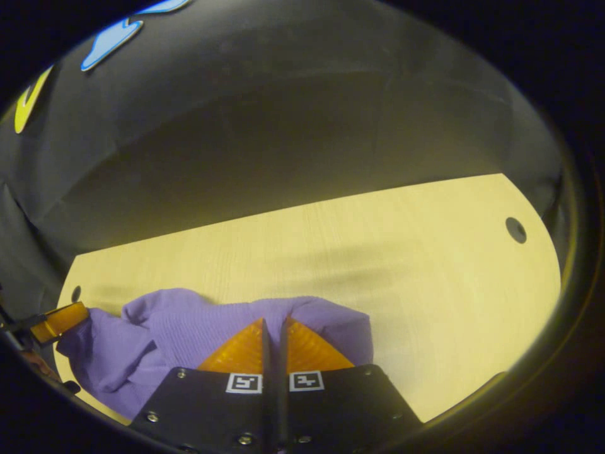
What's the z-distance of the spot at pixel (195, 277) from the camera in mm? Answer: Maybe 239 millimeters.
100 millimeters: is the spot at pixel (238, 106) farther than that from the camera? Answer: Yes
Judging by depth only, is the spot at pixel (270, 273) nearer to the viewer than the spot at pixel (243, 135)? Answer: No
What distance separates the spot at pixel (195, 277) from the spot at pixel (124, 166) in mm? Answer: That's roughly 208 millimeters.
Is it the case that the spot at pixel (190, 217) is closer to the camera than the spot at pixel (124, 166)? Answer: No
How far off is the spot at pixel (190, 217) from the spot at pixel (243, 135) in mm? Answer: It's about 183 millimeters.
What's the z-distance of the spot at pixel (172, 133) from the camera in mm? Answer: Approximately 171 millimeters.
